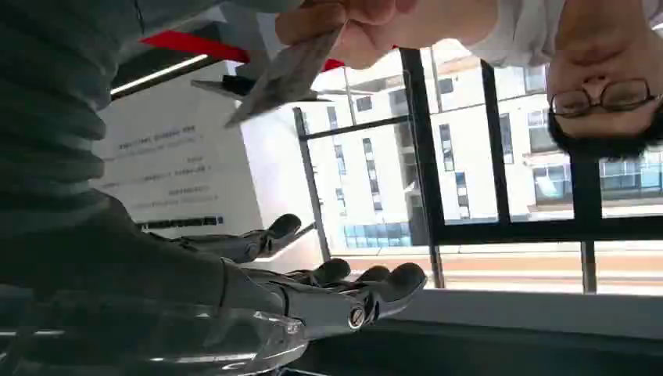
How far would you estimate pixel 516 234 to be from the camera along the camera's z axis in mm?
3133

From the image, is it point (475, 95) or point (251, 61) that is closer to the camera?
point (251, 61)

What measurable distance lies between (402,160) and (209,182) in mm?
2033

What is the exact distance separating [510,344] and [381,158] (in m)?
2.128

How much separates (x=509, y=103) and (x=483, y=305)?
183.2 cm

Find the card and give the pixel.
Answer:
(285, 74)

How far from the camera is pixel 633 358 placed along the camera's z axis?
2.511 metres

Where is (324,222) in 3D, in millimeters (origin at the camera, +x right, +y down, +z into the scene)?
(-90, 408, 4266)

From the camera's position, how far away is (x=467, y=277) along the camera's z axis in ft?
11.978

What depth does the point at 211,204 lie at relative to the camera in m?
3.465

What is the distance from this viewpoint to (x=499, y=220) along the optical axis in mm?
3182

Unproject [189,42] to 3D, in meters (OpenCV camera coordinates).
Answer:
(-0.418, -0.433, 0.987)

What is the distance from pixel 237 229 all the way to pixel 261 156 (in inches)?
30.67

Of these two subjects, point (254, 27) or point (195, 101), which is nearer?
point (254, 27)

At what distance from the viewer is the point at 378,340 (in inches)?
134.58

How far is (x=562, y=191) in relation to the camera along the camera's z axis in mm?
2924

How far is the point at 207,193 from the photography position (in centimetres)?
346.1
